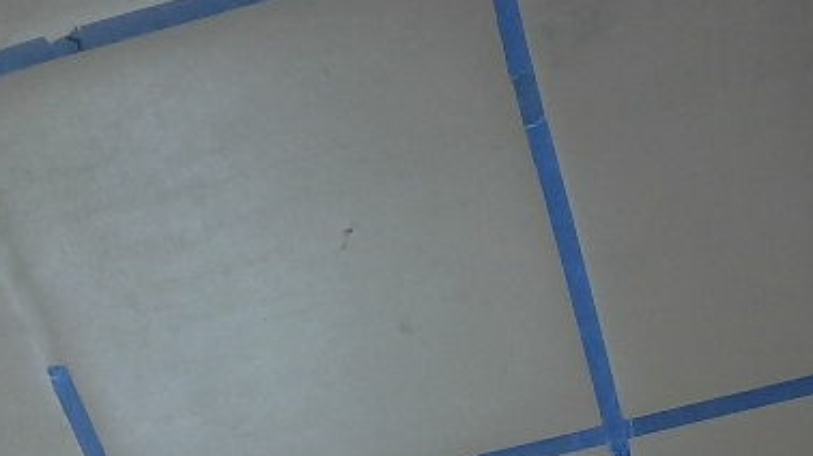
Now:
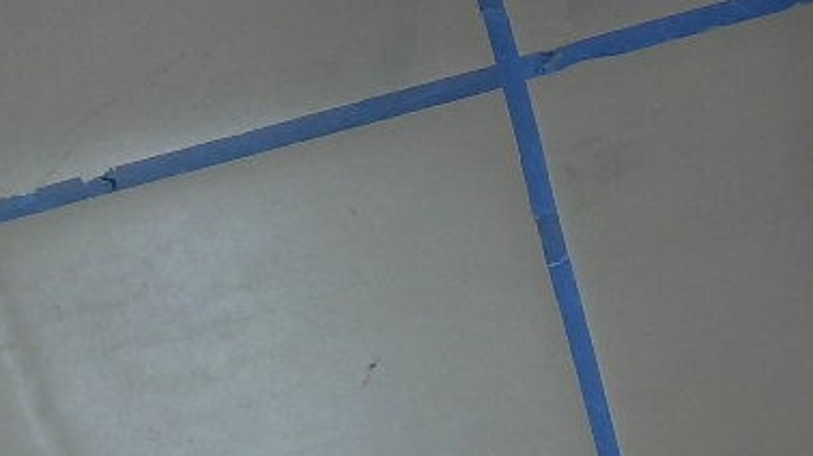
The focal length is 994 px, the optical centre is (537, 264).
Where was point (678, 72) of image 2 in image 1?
out of view
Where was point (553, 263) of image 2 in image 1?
[530, 125]
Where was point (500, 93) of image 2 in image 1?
out of view
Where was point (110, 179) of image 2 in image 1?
[75, 39]
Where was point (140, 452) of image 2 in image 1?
[119, 319]
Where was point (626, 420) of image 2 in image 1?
[604, 284]
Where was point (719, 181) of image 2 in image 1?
[698, 40]
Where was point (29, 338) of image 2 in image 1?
[1, 204]
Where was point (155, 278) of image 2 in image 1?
[127, 141]
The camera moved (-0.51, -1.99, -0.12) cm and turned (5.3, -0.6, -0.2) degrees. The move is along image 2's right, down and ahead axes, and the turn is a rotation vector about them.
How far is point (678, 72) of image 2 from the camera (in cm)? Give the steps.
In image 1: out of view, so can't triangulate
Depth: about 41.7 cm
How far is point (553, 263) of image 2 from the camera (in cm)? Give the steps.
In image 1: (530, 125)
Lens distortion: small
Without the rotation = (530, 125) rotated by (-5.3, 0.6, 0.2) degrees = (541, 218)
Disparity in y = 218 - 263 = -45 px
Pixels from centre = 218 - 264 = -46 px
Depth = (focal length * move down - pixels from centre * move ahead) / disparity = (994 * (-1.99) - (-46) * (-0.12)) / (-45) = (-1978.06 - 5.52) / (-45) = -1983.58 / (-45) = 44.1 cm
